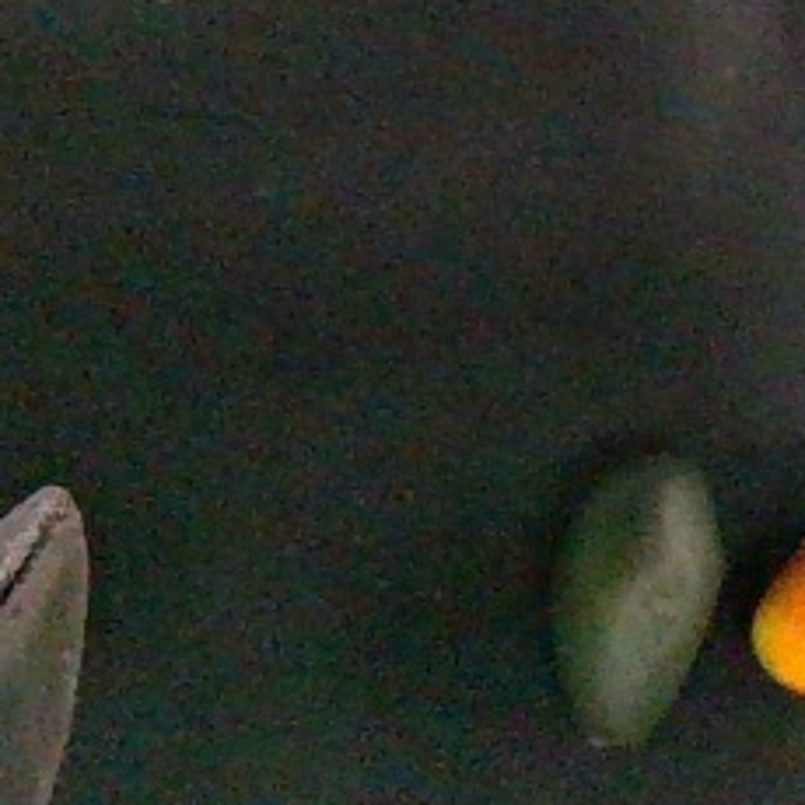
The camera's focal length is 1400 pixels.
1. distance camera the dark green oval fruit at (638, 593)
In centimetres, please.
43.6cm
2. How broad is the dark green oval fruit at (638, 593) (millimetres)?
51mm
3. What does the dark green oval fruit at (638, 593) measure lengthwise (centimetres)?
9.3cm
